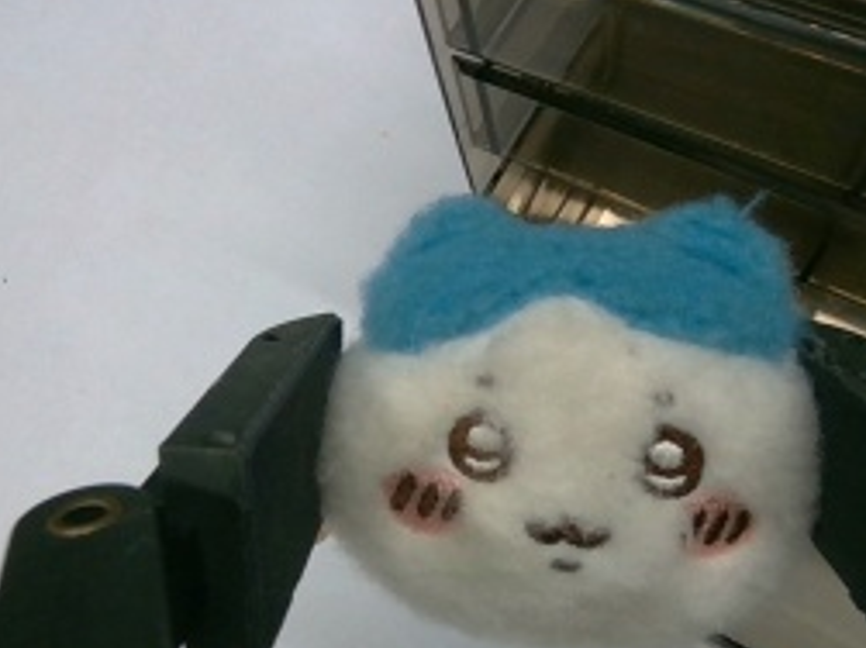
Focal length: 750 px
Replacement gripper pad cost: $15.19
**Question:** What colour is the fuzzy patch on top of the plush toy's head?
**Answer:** Blue

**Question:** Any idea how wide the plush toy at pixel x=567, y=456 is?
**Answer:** 49 mm

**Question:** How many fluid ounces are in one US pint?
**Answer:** 16 fluid ounces

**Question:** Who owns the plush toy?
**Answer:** The photo can't tell

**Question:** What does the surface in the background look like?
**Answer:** It is a plain, smooth, whitish surface.

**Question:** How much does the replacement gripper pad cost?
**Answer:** $15.19

